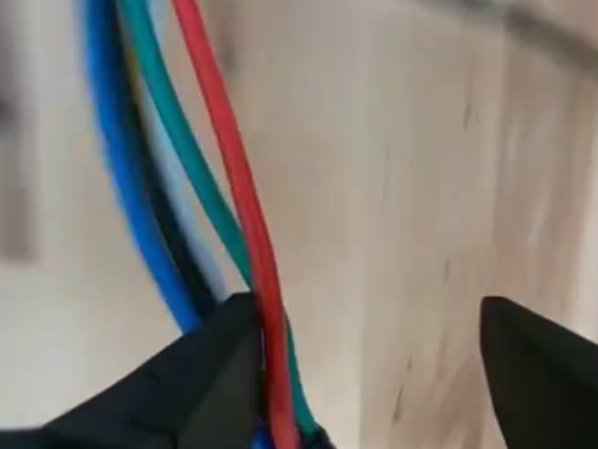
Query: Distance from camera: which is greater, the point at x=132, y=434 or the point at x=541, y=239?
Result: The point at x=541, y=239.
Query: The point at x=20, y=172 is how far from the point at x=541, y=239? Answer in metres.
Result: Around 0.154 m.
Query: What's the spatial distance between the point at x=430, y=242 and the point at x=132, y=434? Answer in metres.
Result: Around 0.129 m.
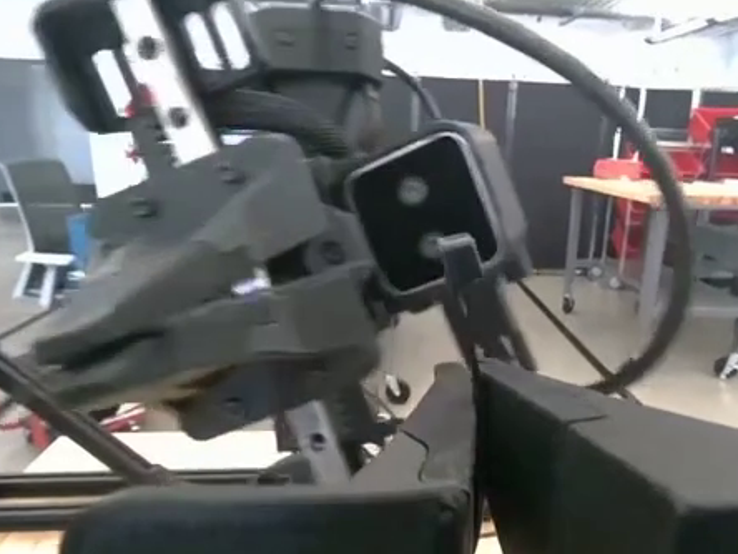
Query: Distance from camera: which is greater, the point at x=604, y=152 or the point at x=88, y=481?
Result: The point at x=604, y=152.
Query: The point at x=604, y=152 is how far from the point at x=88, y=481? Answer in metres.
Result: Around 4.399 m.
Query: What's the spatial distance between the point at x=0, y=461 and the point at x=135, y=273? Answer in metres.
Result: Around 2.349 m.
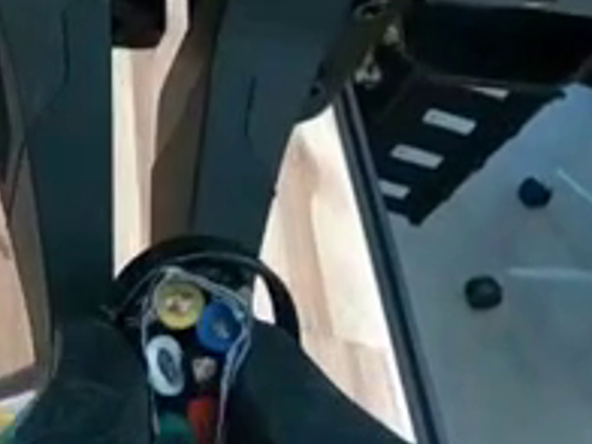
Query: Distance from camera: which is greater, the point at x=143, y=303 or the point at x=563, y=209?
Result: The point at x=563, y=209.
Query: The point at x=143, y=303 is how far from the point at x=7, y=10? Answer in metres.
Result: Around 0.045 m.
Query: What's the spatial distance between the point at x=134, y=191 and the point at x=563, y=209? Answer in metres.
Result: Around 1.896 m.
